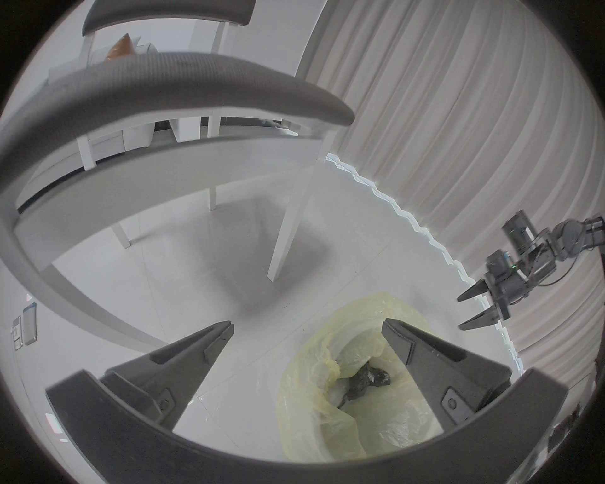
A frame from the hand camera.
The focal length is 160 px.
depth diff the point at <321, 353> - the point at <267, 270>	-0.332 m
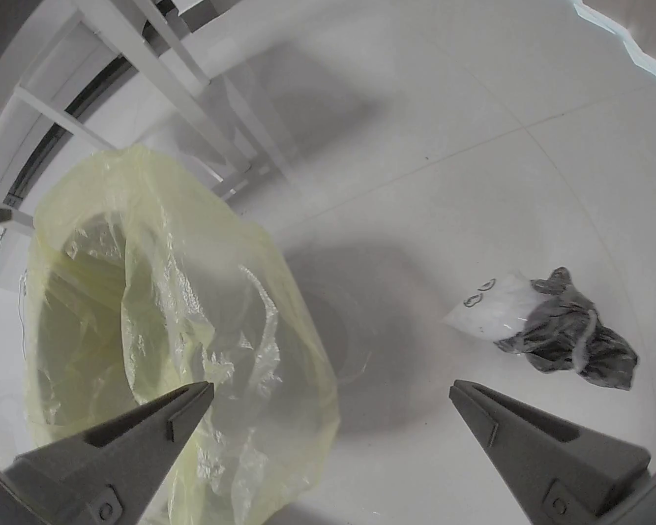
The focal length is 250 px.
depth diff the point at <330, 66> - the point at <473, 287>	0.160 m
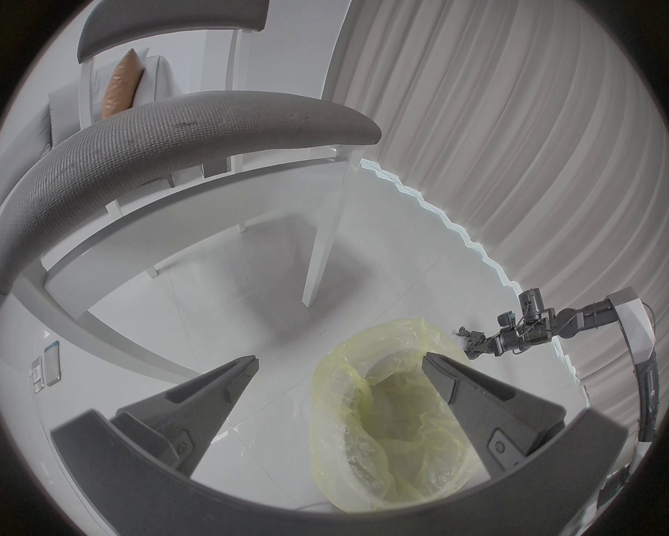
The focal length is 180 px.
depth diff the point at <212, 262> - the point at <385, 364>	0.284 m
